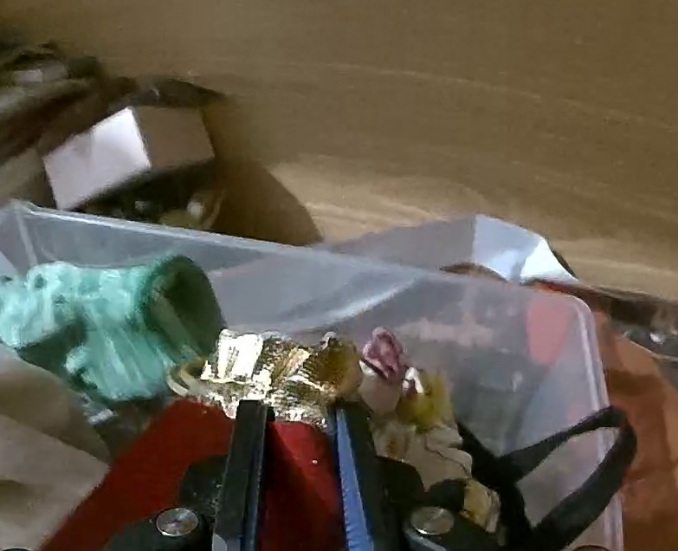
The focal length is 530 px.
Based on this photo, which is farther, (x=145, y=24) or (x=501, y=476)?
(x=145, y=24)

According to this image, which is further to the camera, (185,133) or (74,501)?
(185,133)

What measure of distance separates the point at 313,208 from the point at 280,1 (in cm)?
12.6

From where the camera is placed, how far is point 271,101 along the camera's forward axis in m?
0.292

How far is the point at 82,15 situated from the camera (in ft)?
0.941

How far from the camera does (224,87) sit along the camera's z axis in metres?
0.294

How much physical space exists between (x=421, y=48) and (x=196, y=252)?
151 mm

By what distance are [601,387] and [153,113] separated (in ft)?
0.795

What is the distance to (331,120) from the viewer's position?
28.9cm

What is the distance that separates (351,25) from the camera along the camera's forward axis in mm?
254

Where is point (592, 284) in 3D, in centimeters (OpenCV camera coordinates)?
(14.9, 0.4, 29.0)

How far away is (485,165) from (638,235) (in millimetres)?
98

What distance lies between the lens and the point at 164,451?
122mm

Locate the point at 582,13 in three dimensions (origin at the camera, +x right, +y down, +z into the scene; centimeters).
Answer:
(11.8, -12.4, 21.5)

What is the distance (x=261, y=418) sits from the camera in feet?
0.357

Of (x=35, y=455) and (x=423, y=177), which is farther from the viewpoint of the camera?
(x=423, y=177)

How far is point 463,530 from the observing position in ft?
0.250

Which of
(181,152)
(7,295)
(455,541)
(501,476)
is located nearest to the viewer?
(455,541)

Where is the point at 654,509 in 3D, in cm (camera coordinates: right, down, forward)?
(14.0, 9.9, 18.7)

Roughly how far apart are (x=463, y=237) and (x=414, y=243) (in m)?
0.034

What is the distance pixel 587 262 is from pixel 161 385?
239 mm

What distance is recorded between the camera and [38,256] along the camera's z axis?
234mm

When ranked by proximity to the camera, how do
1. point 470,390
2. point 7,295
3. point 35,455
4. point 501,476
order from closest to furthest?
1. point 35,455
2. point 501,476
3. point 7,295
4. point 470,390
